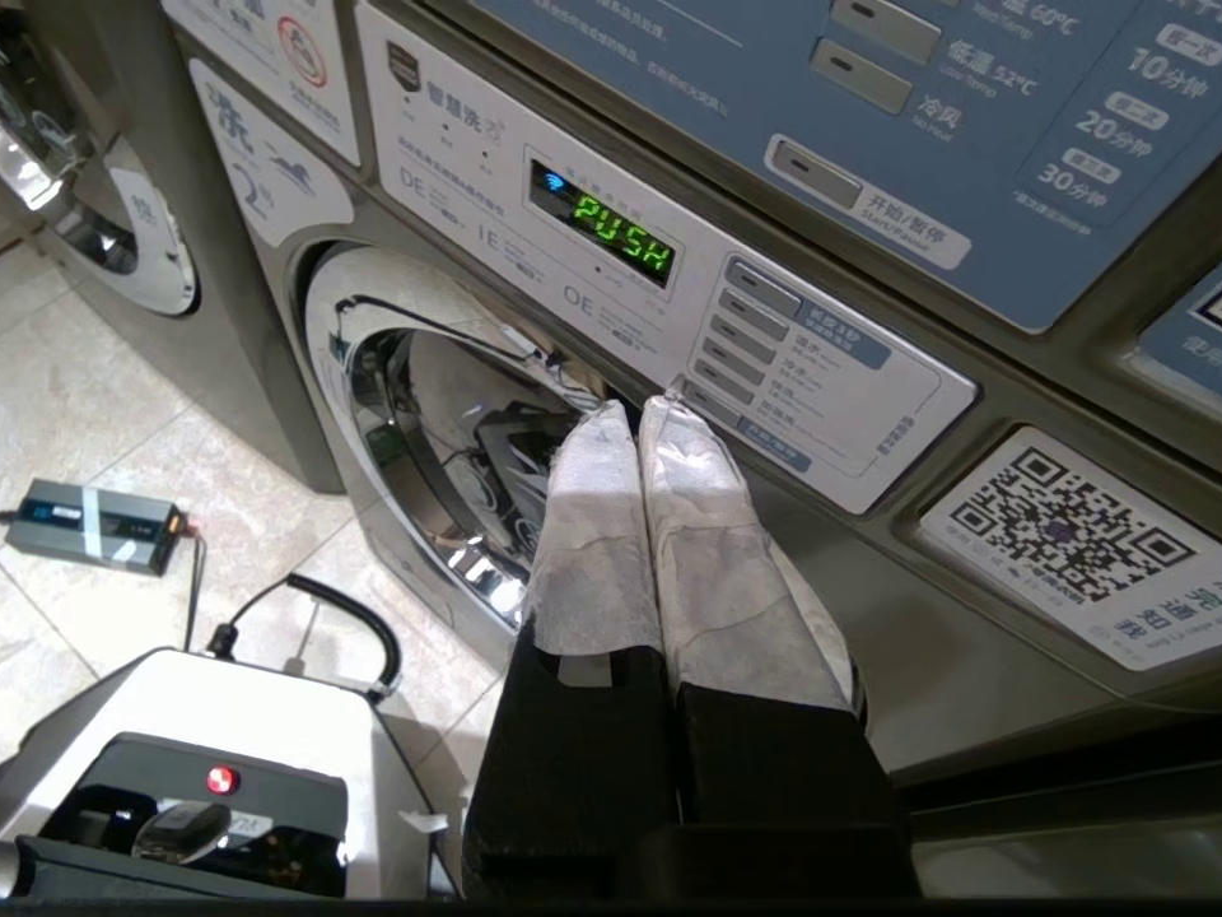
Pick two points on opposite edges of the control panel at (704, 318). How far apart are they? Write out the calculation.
Actual size ≈ 27.7 cm
Endpoints: (372, 111), (921, 453)
Size in the image = √((921 − 372)² + (453 − 111)²) = 647 px
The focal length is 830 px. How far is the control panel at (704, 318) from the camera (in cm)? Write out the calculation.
Distance = focal length × actual size ÷ size in the image = 830 × 27.7 ÷ 647 = 35.5 cm
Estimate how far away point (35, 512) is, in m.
1.175
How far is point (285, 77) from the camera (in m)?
0.411
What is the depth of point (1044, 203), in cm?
20.6
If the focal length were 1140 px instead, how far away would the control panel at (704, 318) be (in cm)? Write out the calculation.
Distance = focal length × actual size ÷ size in the image = 1140 × 27.7 ÷ 647 = 48.8 cm
